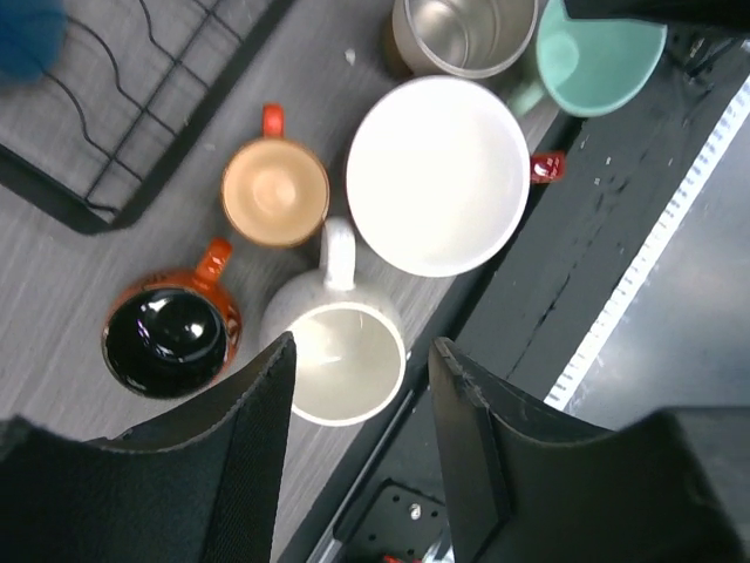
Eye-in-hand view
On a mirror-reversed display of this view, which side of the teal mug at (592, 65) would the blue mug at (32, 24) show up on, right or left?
Right
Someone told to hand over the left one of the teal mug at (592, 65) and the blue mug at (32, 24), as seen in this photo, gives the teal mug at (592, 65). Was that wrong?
Yes
